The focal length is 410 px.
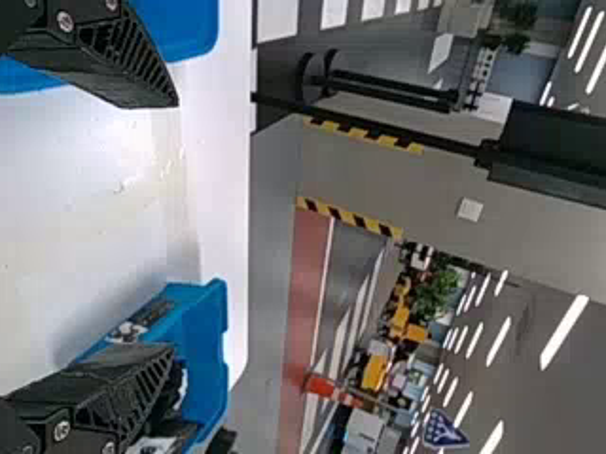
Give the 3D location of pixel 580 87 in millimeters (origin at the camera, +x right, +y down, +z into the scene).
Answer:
(4806, -2415, 6768)

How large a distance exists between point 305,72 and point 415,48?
10.447 feet

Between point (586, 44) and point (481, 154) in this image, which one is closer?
point (481, 154)

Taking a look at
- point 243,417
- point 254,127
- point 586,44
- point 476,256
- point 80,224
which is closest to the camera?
point 80,224

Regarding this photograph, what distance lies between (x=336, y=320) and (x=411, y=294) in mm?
4752

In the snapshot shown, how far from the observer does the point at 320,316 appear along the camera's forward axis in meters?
4.78

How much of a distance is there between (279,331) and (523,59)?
9.51 m

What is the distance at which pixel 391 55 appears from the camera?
4.10 m

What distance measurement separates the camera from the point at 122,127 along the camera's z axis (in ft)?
1.45

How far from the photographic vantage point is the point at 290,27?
2.17 meters

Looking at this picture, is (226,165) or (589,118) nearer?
(226,165)

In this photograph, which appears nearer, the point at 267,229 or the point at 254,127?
the point at 254,127

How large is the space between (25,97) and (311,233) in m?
3.21

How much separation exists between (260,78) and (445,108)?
3.399 feet

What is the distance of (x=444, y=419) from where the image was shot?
4.60m

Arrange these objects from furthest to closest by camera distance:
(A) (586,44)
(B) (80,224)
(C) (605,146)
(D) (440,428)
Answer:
(A) (586,44)
(D) (440,428)
(C) (605,146)
(B) (80,224)

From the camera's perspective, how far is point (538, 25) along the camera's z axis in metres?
9.12

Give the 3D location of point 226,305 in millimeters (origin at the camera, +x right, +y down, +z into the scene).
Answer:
(-114, 119, 626)

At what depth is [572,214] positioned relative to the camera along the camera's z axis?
85.22 inches

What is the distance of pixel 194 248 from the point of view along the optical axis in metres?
0.64

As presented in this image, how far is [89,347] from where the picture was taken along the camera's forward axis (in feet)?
1.65

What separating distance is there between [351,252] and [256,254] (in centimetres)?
260.3

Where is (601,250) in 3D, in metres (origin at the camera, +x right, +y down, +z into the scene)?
(1.664, 0.133, 2.177)
